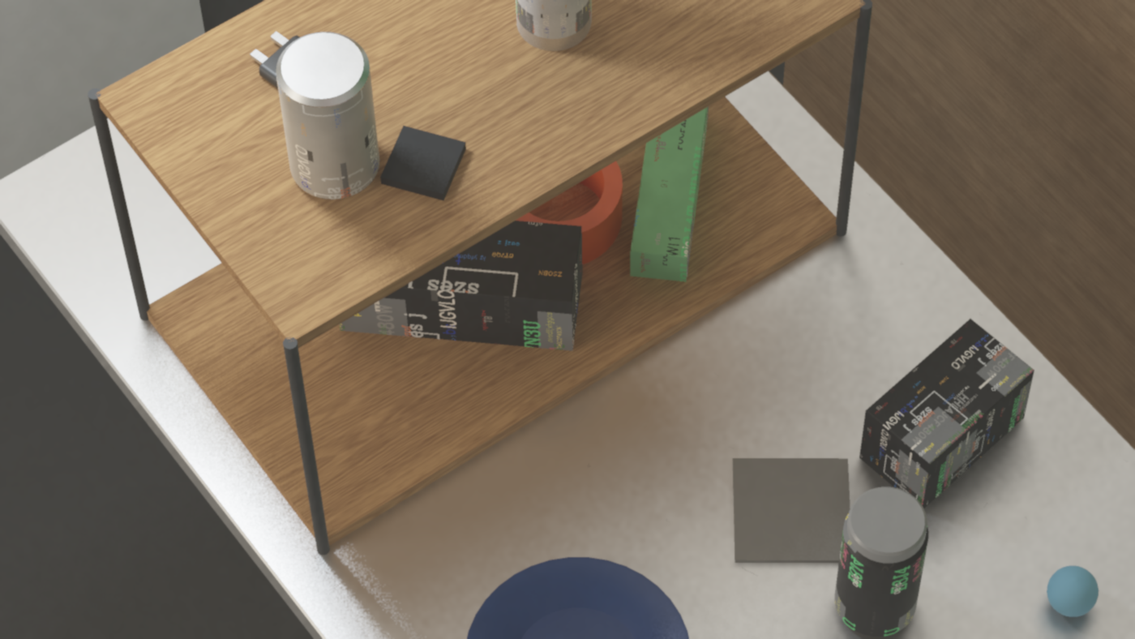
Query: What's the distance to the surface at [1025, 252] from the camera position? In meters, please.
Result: 3.21 meters
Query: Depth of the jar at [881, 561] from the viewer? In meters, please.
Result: 2.35 meters
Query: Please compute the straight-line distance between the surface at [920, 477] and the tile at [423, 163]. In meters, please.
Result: 0.48 meters
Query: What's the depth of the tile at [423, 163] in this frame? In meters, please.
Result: 2.31 meters
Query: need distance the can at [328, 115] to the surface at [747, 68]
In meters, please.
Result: 0.34 meters
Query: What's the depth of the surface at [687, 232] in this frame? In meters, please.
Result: 2.60 meters
